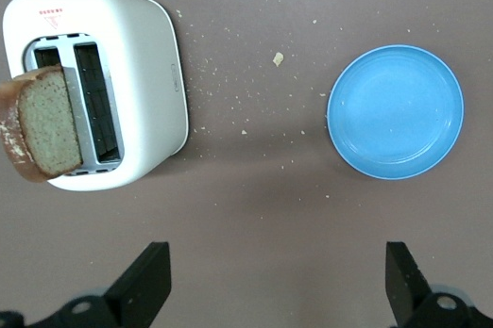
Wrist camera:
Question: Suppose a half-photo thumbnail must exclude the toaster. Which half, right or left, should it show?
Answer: right

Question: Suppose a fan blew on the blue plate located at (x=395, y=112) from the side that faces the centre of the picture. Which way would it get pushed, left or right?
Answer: right

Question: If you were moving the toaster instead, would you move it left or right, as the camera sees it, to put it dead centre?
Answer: right

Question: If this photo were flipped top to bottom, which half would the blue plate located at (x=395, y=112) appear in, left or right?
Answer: right

